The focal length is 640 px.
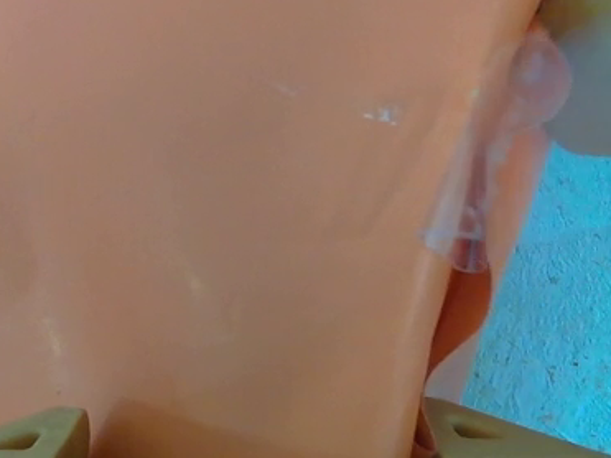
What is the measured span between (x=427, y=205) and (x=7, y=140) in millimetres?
68

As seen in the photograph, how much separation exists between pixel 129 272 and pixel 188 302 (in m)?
0.01

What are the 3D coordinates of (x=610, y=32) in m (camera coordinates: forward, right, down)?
(0.074, 0.034, -0.022)

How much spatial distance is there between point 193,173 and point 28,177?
0.03 meters

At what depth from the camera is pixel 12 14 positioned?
0.332 feet

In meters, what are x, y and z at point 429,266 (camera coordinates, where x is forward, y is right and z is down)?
(0.077, 0.014, 0.004)

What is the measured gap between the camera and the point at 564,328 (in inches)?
5.54

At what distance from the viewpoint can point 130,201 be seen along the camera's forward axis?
0.298 ft

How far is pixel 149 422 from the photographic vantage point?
3.40 inches

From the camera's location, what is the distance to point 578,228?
14.2 cm

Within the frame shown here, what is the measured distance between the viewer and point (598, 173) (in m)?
0.14

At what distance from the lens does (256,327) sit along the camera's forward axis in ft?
0.27

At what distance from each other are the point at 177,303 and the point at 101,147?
0.088 ft

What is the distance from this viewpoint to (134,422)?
0.286 ft

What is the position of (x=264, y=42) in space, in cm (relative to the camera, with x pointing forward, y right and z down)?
(8.7, -0.6, -2.6)

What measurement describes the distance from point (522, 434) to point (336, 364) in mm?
25

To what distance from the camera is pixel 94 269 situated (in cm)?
9.2
